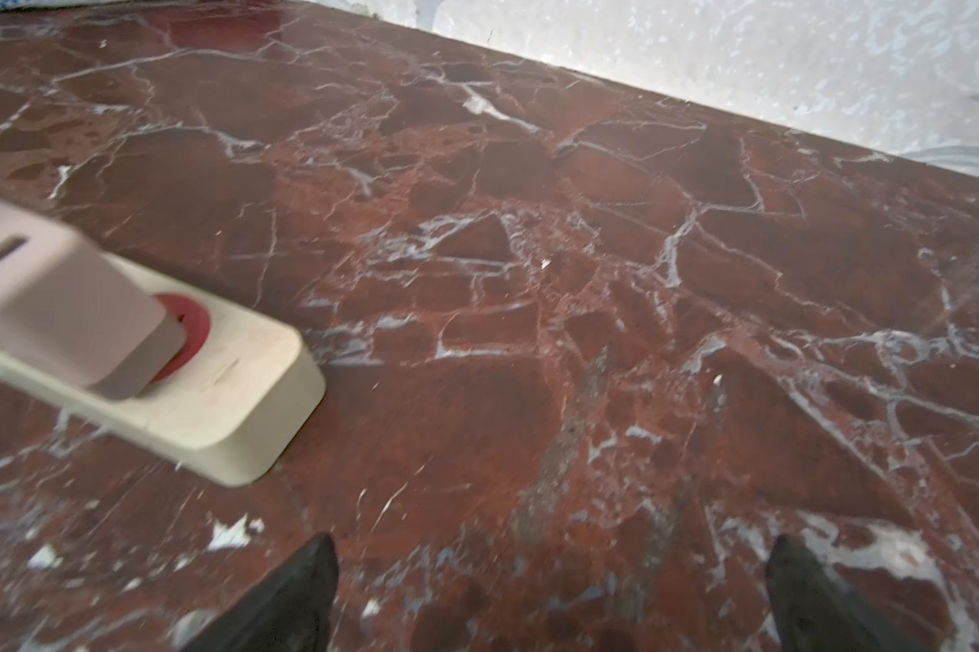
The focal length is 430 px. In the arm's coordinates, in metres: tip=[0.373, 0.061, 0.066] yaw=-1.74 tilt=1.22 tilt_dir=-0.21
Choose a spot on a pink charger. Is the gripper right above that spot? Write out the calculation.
Pink charger: at (52, 301)
Going straight down, the gripper lands at: (529, 609)
Gap right in the picture ≈ -0.123 m
Gap up in the picture ≈ 0.042 m
Picture right, in the arm's axes = (cos(yaw), sin(yaw)) = (cos(-1.74), sin(-1.74)) = (-0.168, -0.986)
Picture up, in the arm's axes = (-sin(yaw), cos(yaw)) = (0.986, -0.168)
Move = gap right × picture right + gap up × picture up = -0.123 × (-0.168, -0.986) + 0.042 × (0.986, -0.168) = (0.062, 0.114) m
Target = tip + move = (0.373, 0.061) + (0.062, 0.114) = (0.435, 0.175) m
Length of the move = √(0.062² + 0.114²) = 0.130 m
Lined up (within 0.02 m)? 0.130 ≥ 0.02, so no
